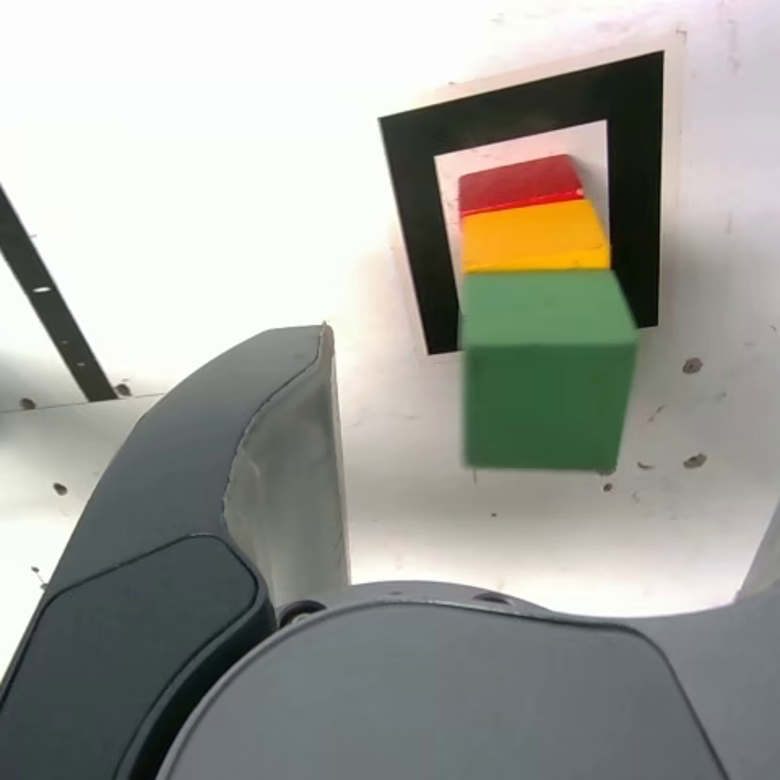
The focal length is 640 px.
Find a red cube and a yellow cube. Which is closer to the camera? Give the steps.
Red cube: pixel (519, 184), depth ≈ 22.0 cm
Yellow cube: pixel (533, 242), depth ≈ 18.4 cm
Compare the depths: 18.4 < 22.0
Closer to the camera: yellow cube
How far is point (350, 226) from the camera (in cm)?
26.4
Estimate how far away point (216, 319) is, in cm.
30.2
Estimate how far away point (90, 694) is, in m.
0.061
